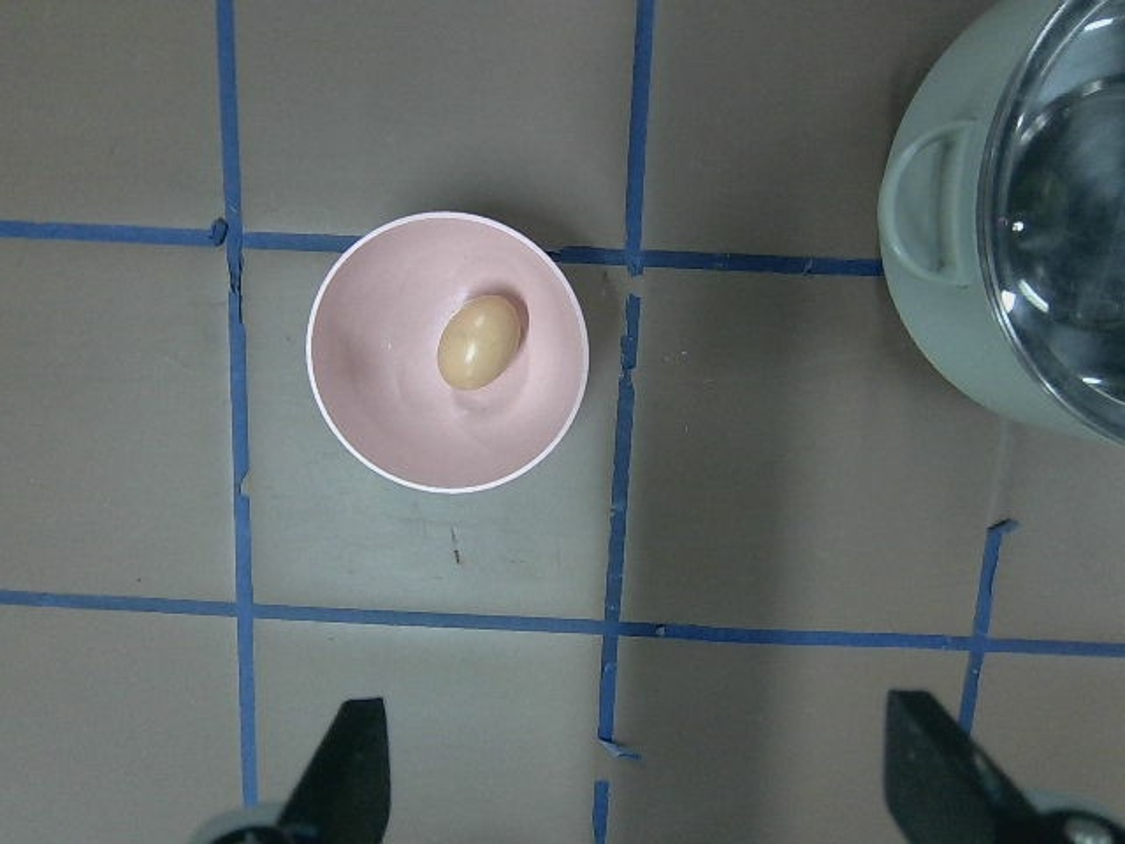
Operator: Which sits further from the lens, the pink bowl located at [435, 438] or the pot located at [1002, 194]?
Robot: the pink bowl
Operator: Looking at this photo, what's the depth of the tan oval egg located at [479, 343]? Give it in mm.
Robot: 460 millimetres
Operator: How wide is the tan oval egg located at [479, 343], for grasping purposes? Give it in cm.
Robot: 5.6 centimetres
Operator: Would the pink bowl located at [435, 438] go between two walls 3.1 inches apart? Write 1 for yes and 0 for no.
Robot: 0
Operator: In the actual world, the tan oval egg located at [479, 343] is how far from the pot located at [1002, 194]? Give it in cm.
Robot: 26.8 centimetres
